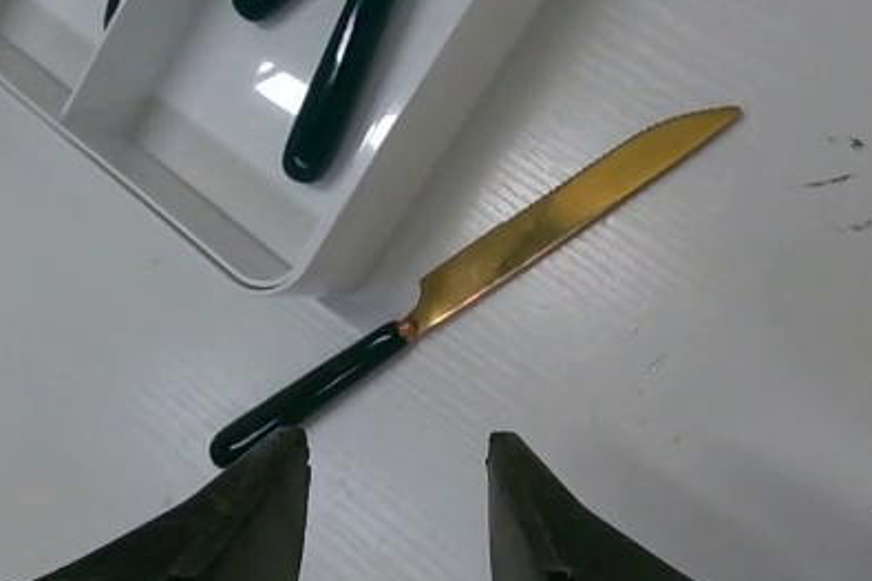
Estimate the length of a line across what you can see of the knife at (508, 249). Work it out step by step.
Actual span ≈ 19.2 cm
Endpoints: (210, 453), (716, 108)
Span in the image = sqrt((716 - 210)^2 + (453 - 108)^2) = 612 px
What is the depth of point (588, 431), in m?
0.252
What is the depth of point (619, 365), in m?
0.249
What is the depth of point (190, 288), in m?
0.303
